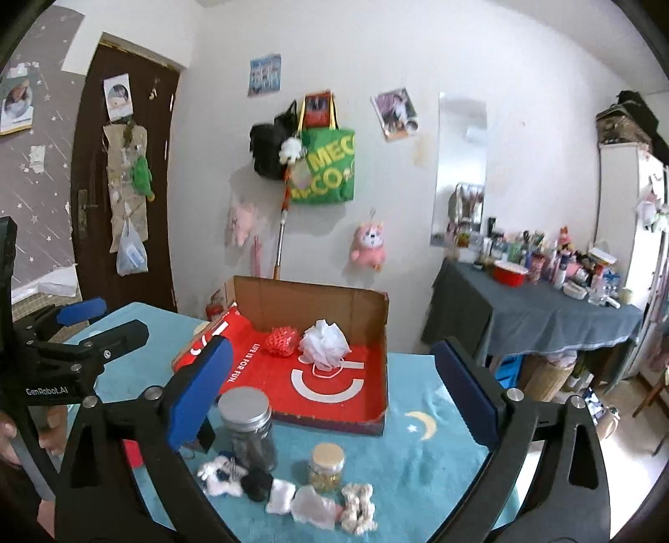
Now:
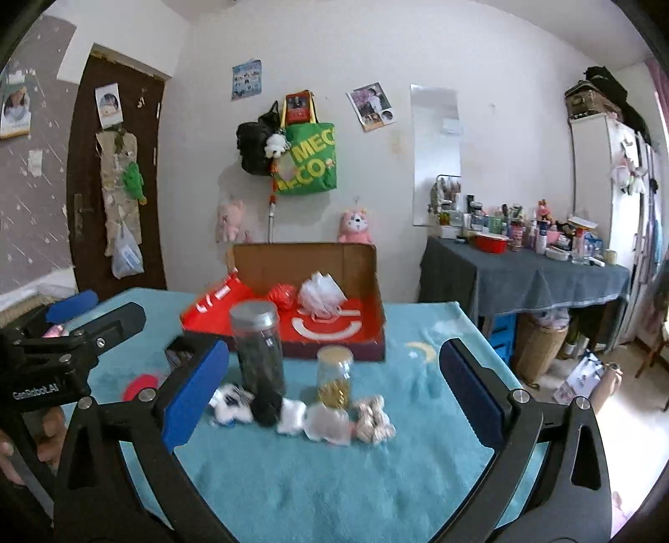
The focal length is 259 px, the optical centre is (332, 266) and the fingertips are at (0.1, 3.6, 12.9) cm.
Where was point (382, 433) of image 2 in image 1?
[364, 528]
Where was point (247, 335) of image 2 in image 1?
[240, 431]
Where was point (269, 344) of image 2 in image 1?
[262, 437]
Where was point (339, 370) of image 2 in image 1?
[330, 470]
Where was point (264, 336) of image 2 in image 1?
[256, 432]
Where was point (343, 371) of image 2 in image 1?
[335, 471]
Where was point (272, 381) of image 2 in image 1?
[263, 457]
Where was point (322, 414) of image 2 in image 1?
[310, 499]
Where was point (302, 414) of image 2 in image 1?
[290, 496]
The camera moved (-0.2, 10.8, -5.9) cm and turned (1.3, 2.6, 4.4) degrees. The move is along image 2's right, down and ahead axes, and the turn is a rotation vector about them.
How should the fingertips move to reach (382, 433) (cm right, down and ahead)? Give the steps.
Match in image 1: (364, 528)
Lens distortion: too large to triangulate
Depth ~ 21.3 cm
Right of the camera ~ 4.9 cm
Down from the camera ~ 16.5 cm
From the fingertips = (right, down, depth) - fingertips = (4.9, 16.5, 21.3) - (0.1, 3.6, 12.9) = (4.8, 12.9, 8.4) cm
If I closed now, would that point be between the fingertips? no
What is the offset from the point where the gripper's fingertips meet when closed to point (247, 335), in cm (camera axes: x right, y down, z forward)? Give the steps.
Match in image 1: (240, 431)
Lens distortion: too large to triangulate
Depth ~ 26.4 cm
Right of the camera ~ -9.2 cm
Down from the camera ~ 7.5 cm
From the fingertips = (right, down, depth) - fingertips = (-9.2, 7.5, 26.4) - (0.1, 3.6, 12.9) = (-9.3, 3.9, 13.5) cm
If I closed now, would that point be between the fingertips? no
